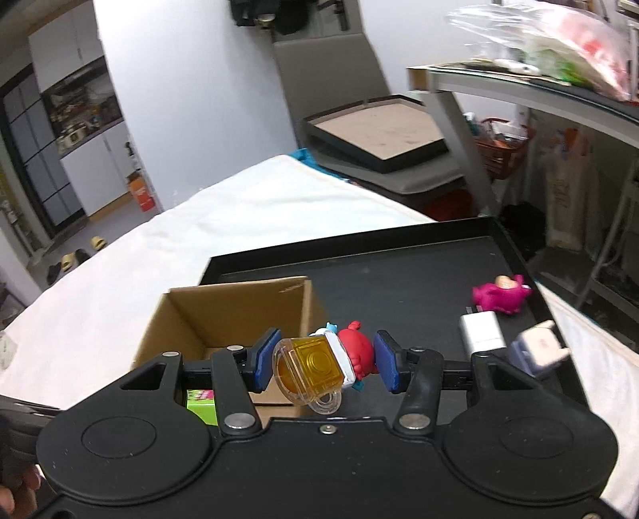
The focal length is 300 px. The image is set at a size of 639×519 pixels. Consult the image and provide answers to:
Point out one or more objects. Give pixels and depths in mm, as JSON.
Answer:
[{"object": "orange box", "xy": [142, 194], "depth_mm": 1811}, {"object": "shallow black tray", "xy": [380, 135], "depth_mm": 725}, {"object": "metal shelf", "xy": [519, 92], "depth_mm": 243}, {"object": "grey chair", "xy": [327, 72], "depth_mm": 792}]

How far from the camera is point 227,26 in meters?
1.11

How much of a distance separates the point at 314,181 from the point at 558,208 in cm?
52.6

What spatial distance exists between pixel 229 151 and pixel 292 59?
2.920 ft

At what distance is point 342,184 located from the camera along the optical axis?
1.818 feet

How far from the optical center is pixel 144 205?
1.86m

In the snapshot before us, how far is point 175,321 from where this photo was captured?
0.866ft

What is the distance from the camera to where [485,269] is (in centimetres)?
33.2

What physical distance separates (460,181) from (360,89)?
499mm

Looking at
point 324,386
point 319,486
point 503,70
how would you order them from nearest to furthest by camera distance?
1. point 319,486
2. point 324,386
3. point 503,70

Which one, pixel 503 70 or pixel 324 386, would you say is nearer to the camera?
pixel 324 386

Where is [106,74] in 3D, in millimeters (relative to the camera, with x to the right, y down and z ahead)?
(-2092, -1785, 1775)

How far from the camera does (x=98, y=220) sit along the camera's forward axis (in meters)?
2.03

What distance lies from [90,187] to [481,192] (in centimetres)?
280.1

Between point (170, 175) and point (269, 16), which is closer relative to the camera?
point (269, 16)

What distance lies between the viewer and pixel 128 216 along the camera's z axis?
75.04 inches

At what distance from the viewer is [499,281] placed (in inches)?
10.98

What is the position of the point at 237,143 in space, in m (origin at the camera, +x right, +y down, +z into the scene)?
(-0.506, -0.663, 1.502)
